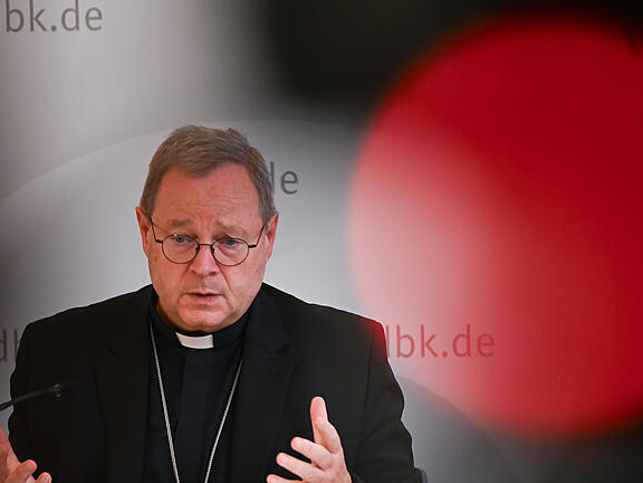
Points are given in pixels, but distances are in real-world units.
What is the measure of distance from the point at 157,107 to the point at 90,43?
29cm

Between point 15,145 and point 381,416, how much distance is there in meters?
1.44

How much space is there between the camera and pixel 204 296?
14.7 ft

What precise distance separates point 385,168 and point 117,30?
0.94m

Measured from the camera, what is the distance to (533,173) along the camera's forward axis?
530 centimetres

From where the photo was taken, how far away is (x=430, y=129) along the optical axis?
17.3 feet

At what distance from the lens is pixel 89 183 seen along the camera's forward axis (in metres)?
5.20

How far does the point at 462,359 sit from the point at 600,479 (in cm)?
60

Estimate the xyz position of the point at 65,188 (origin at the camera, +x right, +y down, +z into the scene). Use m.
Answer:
(-0.79, -0.16, 5.19)

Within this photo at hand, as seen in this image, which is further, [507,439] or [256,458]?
[507,439]

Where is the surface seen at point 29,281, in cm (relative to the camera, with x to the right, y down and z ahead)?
(-91, 12, 521)

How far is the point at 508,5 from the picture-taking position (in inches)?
209

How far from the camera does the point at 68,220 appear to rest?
5192 millimetres

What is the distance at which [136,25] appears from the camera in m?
5.21

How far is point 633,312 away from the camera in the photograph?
17.6ft

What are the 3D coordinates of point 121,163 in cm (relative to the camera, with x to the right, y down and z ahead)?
(-62, -24, 519)

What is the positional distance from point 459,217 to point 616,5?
0.86 metres

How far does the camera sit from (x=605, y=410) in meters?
5.35

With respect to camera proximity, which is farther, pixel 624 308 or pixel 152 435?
pixel 624 308

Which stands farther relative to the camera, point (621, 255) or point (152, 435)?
point (621, 255)

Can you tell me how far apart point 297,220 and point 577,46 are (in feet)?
3.45
